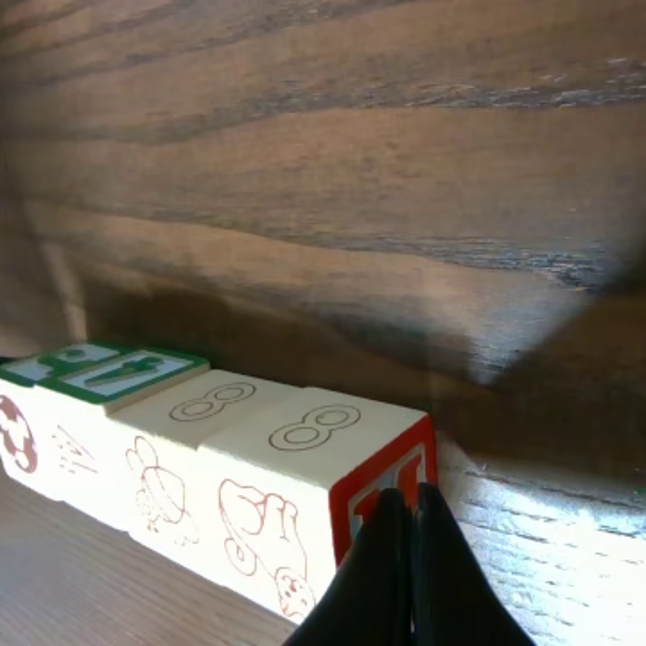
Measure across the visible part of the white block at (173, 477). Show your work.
True size ≈ 3.9 cm
Edge pixels: (146, 544), (218, 372)
Size in pixels = √((218 - 146)² + (544 - 372)²) = 186 px
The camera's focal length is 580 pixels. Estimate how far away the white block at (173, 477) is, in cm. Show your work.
Depth = focal length · true size / size in pixels = 580 · 3.9 / 186 = 12.2 cm
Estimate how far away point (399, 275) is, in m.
0.104
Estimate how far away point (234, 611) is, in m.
0.167
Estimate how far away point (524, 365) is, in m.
0.095
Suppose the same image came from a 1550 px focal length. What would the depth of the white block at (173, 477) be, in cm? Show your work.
Depth = focal length · true size / size in pixels = 1550 · 3.9 / 186 = 32.5 cm
